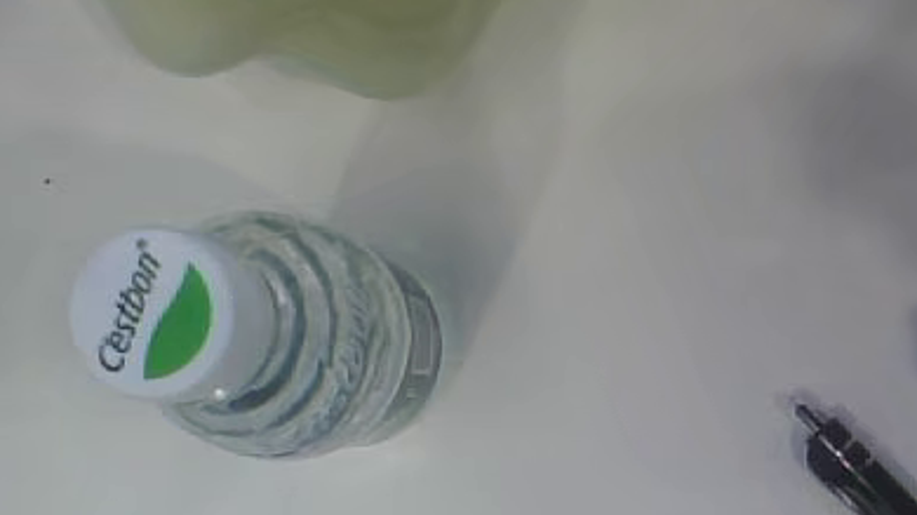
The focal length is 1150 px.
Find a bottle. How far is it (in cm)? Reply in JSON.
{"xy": [276, 337], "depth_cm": 22.3}
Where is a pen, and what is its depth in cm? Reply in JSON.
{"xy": [840, 457], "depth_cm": 34.4}
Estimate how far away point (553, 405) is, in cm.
36.7
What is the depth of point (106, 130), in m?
0.395
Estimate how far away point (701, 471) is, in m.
0.359
